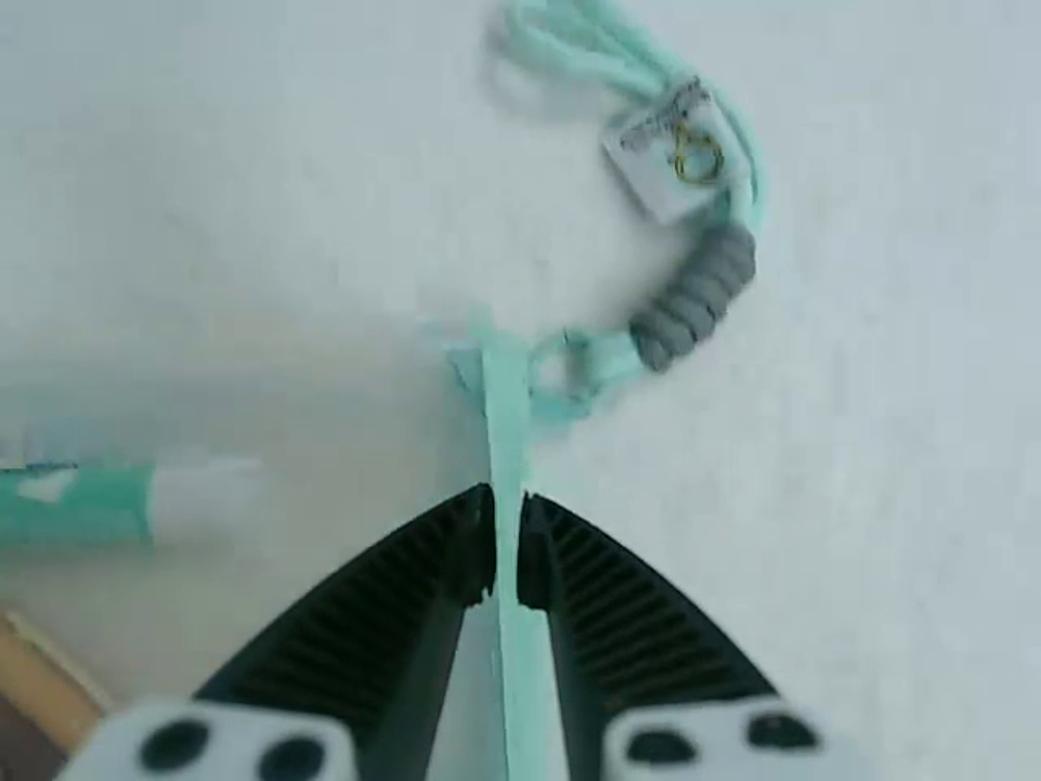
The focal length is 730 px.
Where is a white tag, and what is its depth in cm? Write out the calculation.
Pixel: (677, 153)
Edges: (629, 181), (730, 125)
Span in the image = √((730 - 629)² + (181 - 125)²) = 115 px
Physical span ≈ 3.1 cm
Depth = focal length × physical span / span in the image = 730 × 3.1 / 115 = 19.7 cm
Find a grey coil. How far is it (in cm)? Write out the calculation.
Pixel: (680, 318)
Edges: (642, 360), (749, 233)
Span in the image = √((749 - 642)² + (360 - 233)²) = 166 px
Physical span ≈ 4.3 cm
Depth = focal length × physical span / span in the image = 730 × 4.3 / 166 = 18.9 cm
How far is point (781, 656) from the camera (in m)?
0.185
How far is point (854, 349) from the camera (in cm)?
19.3
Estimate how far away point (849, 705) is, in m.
0.184
